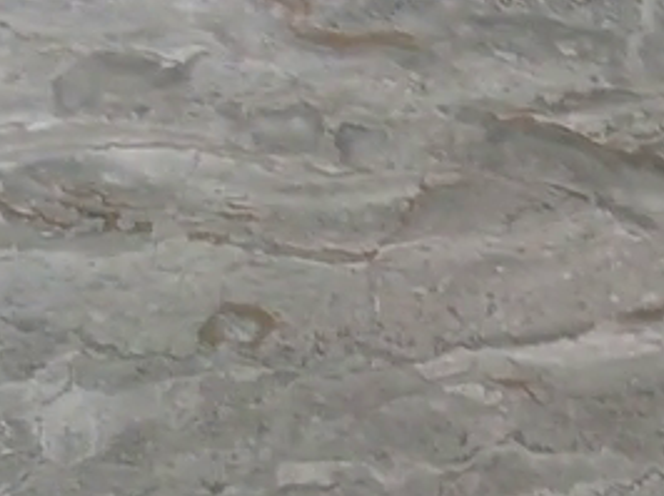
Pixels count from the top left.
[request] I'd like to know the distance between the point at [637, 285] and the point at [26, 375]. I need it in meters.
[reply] About 0.126 meters
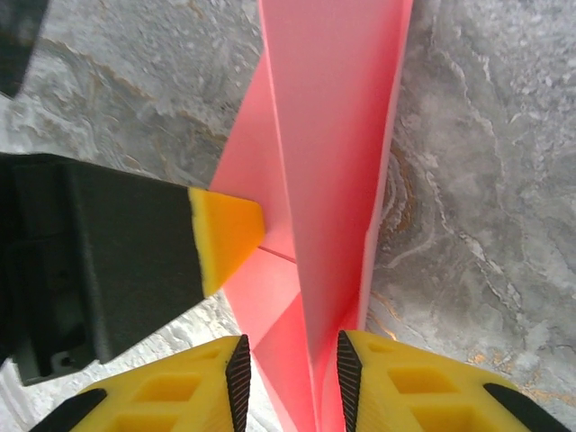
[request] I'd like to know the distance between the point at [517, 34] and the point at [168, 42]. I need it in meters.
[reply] About 0.151 meters
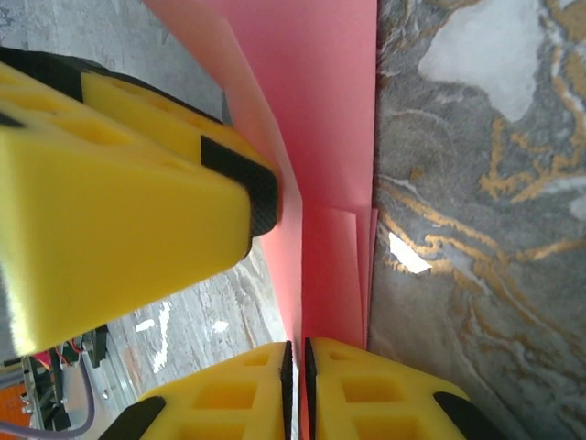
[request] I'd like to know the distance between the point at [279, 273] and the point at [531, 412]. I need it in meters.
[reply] About 0.064 meters
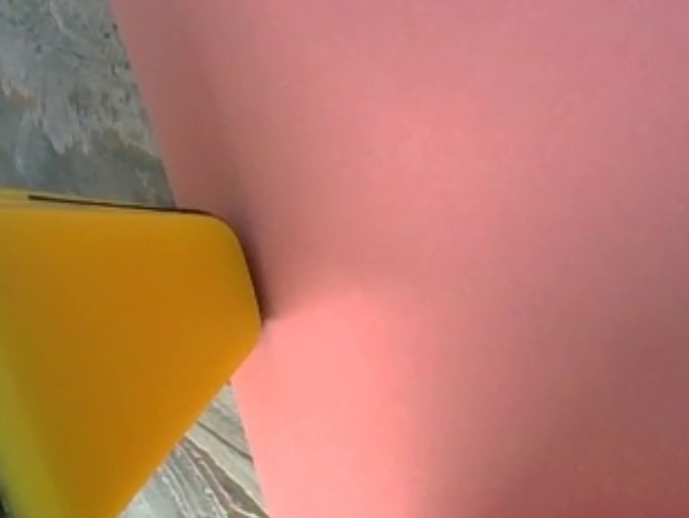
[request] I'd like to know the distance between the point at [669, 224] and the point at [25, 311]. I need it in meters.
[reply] About 0.052 meters
